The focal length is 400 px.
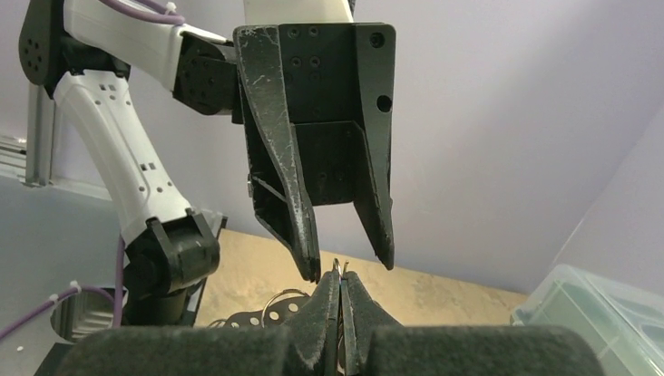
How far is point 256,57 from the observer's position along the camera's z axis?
0.19 metres

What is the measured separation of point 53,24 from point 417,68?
19.87 inches

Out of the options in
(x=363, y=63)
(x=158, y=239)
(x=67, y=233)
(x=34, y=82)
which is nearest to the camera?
(x=363, y=63)

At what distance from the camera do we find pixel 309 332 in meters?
0.08

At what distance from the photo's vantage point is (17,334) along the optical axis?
16.27 inches

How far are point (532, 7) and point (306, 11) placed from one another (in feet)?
2.00

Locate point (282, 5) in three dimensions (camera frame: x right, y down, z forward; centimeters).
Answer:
(-2.5, -9.1, 19.9)

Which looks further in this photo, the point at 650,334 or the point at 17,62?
the point at 17,62

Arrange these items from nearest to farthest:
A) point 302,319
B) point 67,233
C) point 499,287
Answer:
point 302,319 < point 67,233 < point 499,287

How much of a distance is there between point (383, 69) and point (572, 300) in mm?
450

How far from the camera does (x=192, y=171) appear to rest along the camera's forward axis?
71.1cm

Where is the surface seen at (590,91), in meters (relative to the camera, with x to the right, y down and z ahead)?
(0.488, -0.184, 0.725)

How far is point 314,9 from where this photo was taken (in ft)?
0.66

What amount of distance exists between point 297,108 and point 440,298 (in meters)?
0.64

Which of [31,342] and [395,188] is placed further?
[395,188]

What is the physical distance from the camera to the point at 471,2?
0.64 metres

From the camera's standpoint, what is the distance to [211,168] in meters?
0.71

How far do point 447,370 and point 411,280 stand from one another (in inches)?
30.72

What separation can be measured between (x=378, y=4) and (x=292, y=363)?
665 millimetres

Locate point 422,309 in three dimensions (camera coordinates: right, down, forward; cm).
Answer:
(16.3, 21.9, 69.8)

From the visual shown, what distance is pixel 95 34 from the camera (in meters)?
0.40

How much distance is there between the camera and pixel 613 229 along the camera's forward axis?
76.8 centimetres

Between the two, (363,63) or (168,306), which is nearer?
(363,63)
